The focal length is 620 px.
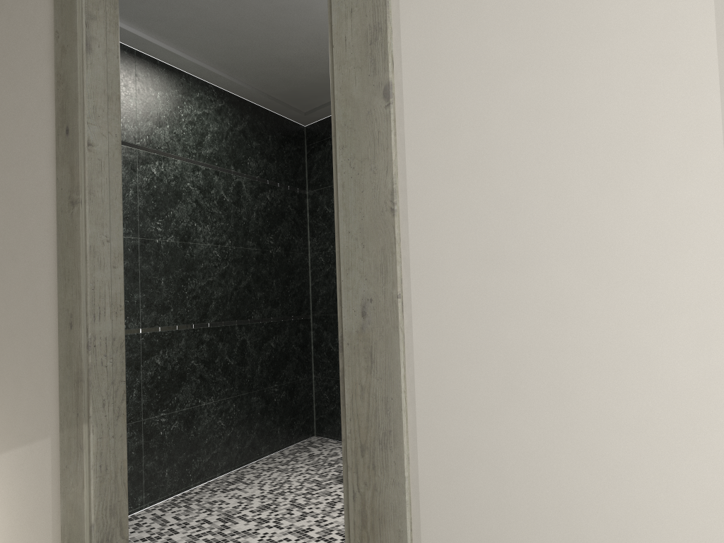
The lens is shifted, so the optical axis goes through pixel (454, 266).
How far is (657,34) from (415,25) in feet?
1.95

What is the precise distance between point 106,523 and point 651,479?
191 cm

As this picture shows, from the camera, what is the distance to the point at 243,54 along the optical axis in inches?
159

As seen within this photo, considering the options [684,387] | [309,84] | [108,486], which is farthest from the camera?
[309,84]

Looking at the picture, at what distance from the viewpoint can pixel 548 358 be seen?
4.72 feet

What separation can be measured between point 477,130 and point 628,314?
568mm

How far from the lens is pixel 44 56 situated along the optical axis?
2.36 meters

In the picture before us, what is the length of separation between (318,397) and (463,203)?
4.36 m

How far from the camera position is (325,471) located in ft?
14.2

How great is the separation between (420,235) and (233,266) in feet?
11.2

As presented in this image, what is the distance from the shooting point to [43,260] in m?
2.33

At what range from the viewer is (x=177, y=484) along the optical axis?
12.9 ft

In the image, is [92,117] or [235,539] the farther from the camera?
[235,539]

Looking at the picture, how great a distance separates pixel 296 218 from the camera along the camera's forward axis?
17.8 feet

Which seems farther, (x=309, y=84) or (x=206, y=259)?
(x=309, y=84)

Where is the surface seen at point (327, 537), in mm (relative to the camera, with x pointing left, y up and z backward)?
(647, -1369, -3123)

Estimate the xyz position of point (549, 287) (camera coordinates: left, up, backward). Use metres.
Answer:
(-0.22, -0.05, -1.44)

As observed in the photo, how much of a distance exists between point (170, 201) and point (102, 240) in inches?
75.1

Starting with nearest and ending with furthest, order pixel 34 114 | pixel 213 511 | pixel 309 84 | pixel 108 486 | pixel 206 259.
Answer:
pixel 108 486, pixel 34 114, pixel 213 511, pixel 206 259, pixel 309 84

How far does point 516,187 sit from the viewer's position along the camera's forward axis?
1.48 m

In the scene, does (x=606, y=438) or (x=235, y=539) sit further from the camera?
(x=235, y=539)

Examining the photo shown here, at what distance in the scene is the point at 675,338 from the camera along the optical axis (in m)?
1.35

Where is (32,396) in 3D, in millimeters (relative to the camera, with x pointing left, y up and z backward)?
(1601, -491, -2344)
